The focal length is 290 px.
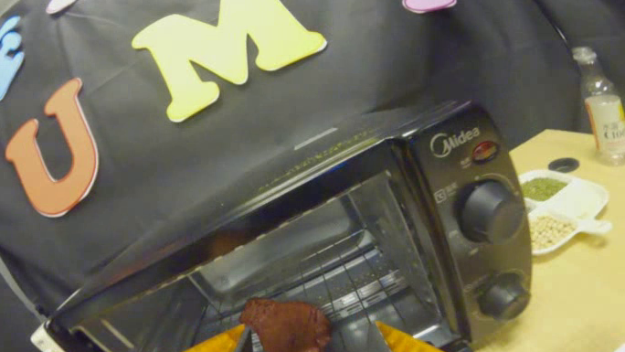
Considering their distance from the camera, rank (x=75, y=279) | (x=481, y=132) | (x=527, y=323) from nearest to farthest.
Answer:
(x=481, y=132), (x=527, y=323), (x=75, y=279)

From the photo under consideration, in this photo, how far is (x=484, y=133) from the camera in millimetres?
130

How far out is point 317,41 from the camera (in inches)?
22.47

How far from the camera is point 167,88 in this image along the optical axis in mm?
556

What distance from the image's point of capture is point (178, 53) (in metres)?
0.56

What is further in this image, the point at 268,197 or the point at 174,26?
the point at 174,26

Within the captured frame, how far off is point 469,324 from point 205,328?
0.950 feet

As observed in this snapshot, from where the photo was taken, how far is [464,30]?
578mm

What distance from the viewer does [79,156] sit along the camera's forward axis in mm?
532

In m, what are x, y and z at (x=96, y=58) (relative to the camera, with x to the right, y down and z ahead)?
(-0.536, -0.367, 0.527)

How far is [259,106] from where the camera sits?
1.872 ft

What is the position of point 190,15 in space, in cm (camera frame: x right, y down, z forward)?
(-28.3, -45.4, 55.2)

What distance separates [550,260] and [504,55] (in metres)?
0.66

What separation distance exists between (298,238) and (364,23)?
543 mm

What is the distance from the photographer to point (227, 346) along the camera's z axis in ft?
0.36

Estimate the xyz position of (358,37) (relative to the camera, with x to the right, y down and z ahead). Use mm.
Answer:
(99, -353, 570)

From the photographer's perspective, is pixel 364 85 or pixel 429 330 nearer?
pixel 429 330

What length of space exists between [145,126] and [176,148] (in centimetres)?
9.9

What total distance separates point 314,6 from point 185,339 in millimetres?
737

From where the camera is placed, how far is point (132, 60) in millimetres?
544

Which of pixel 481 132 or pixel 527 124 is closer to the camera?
pixel 481 132

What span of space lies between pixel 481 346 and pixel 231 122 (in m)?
0.57

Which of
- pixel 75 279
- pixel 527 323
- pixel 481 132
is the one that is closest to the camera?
pixel 481 132
